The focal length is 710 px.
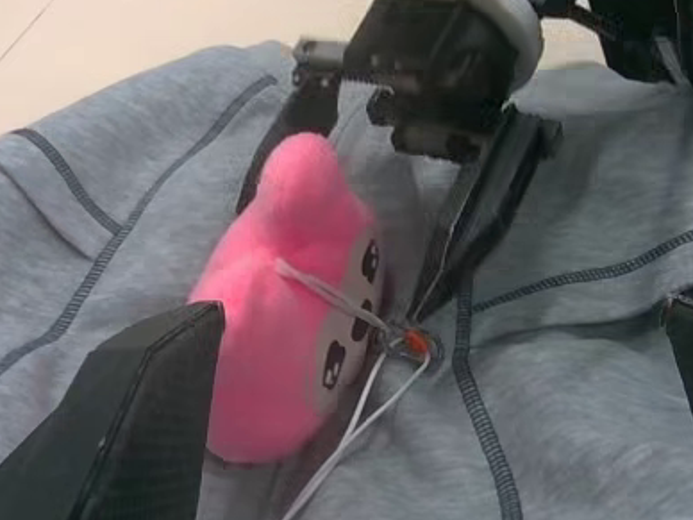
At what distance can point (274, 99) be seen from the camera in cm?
33.3

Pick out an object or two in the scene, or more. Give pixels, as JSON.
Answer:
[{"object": "white cord", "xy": [304, 495]}]

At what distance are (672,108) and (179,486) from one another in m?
0.285

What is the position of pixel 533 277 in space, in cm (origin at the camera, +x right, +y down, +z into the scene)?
(6.4, 0.6, 24.3)

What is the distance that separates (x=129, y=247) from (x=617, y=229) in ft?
0.600

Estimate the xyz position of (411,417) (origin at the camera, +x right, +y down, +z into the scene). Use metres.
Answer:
(0.020, 0.048, 0.213)

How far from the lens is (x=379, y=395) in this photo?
8.66 inches

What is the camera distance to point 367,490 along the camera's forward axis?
0.197 meters

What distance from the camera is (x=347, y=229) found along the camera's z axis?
0.208 metres

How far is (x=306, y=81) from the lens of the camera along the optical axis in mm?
269

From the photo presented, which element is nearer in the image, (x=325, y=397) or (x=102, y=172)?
(x=325, y=397)

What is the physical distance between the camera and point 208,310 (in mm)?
100

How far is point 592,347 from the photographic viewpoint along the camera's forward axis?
22.4 centimetres

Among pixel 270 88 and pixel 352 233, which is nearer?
pixel 352 233

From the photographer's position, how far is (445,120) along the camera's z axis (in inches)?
9.41

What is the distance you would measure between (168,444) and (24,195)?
232 mm

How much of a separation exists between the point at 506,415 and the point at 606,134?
140 millimetres

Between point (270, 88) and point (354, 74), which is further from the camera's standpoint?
point (270, 88)
